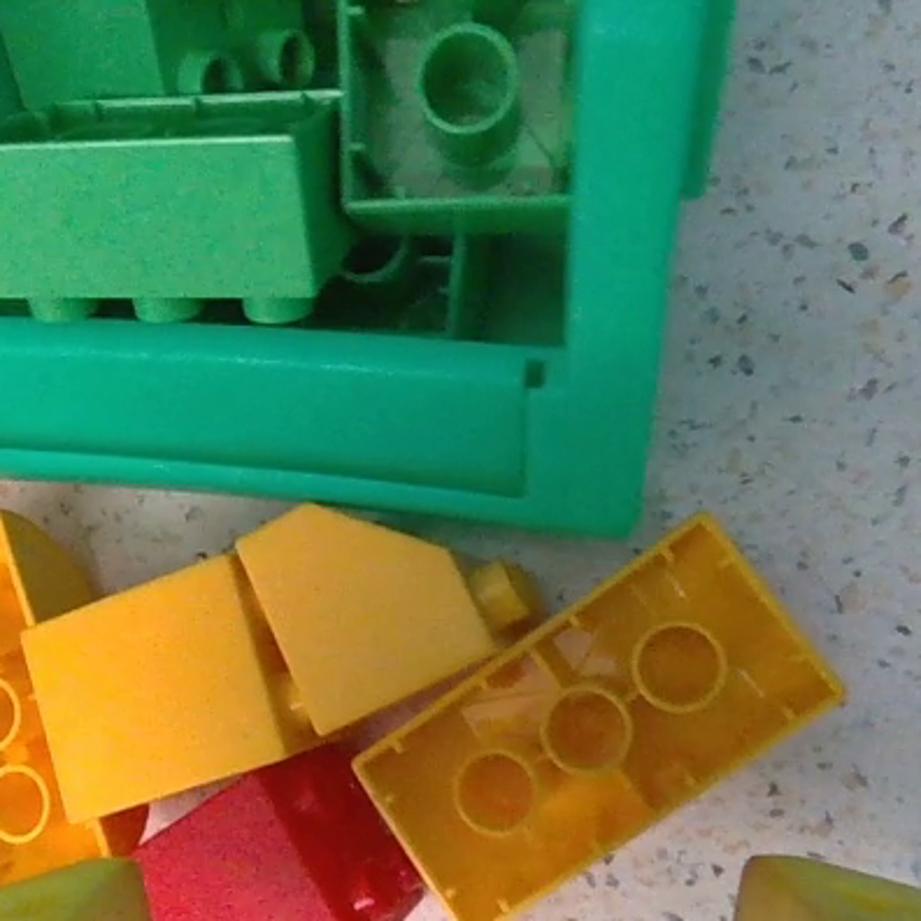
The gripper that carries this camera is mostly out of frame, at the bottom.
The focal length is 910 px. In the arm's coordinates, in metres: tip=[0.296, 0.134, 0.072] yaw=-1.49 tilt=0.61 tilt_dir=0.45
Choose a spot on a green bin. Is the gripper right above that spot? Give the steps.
Green bin: at (610, 443)
Where the gripper would land: (506, 834)
Offset right in the picture ≈ 0.017 m
Offset up in the picture ≈ 0.052 m
Picture right, in the arm's axes = (cos(yaw), sin(yaw)) = (cos(-1.49), sin(-1.49)) = (0.081, -0.997)
Picture up, in the arm's axes = (-sin(yaw), cos(yaw)) = (0.997, 0.081)
Move = offset right × picture right + offset up × picture up = 0.017 × (0.081, -0.997) + 0.052 × (0.997, 0.081) = (0.053, -0.013) m
Goal = tip + move = (0.296, 0.134) + (0.053, -0.013) = (0.349, 0.121) m
Distance to move = √(0.053² + (-0.013)²) = 0.055 m
Lined up (within 0.02 m)? 0.055 ≥ 0.02, so no
